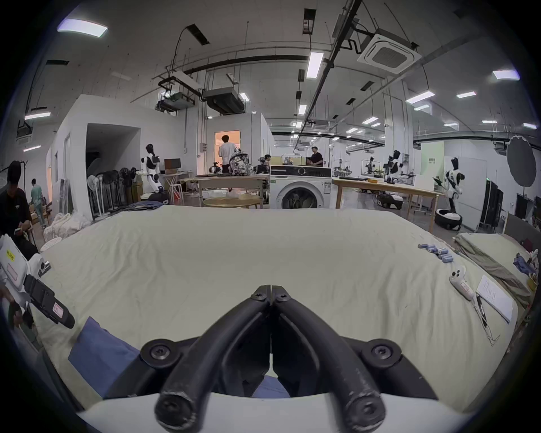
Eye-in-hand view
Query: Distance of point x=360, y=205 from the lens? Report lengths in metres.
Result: Around 3.917 m.
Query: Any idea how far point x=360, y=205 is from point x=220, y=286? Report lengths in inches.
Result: Roughly 173.9 in in a straight line.
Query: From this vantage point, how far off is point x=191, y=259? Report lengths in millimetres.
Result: 437 mm or so.
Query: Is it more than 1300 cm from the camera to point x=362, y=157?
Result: No.
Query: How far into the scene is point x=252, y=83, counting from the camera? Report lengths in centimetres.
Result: It's 596.1 cm away.
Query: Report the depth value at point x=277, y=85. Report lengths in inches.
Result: It's roughly 243.5 in from the lens.
